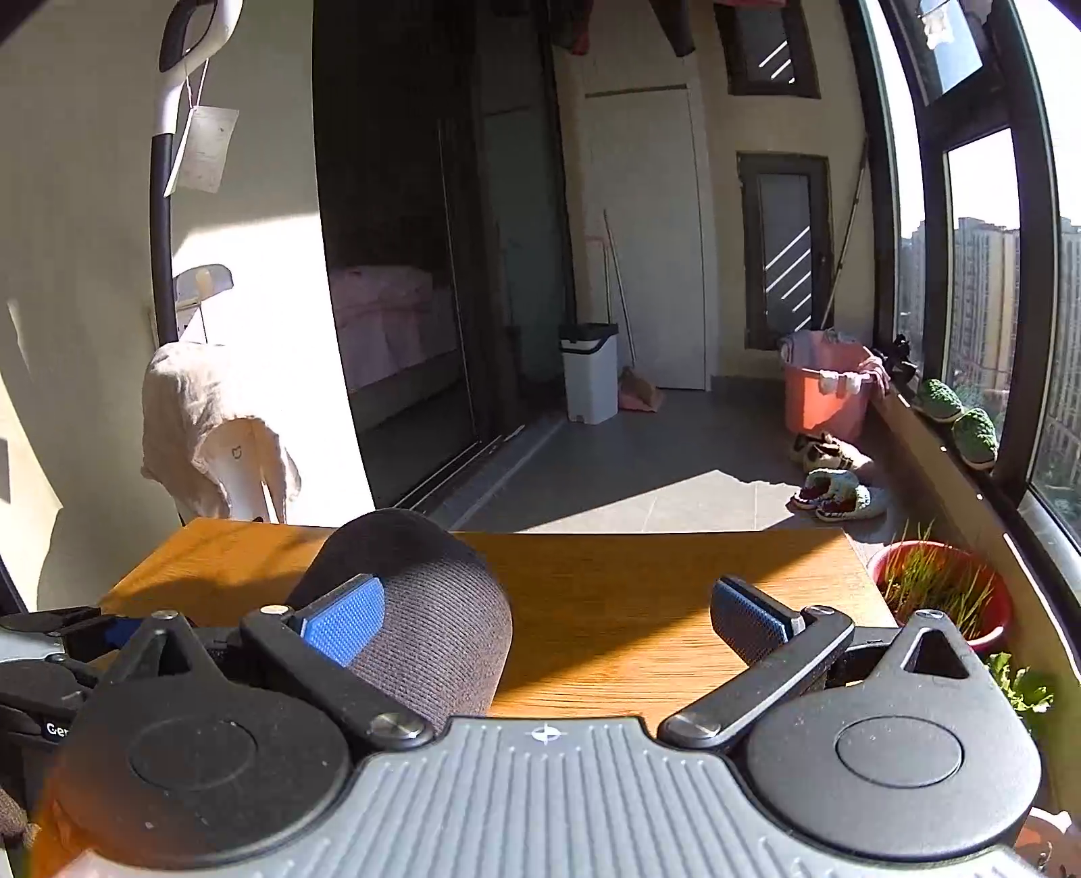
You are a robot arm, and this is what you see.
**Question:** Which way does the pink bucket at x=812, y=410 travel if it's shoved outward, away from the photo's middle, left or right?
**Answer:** Right.

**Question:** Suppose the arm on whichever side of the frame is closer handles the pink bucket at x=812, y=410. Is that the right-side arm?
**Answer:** Yes.

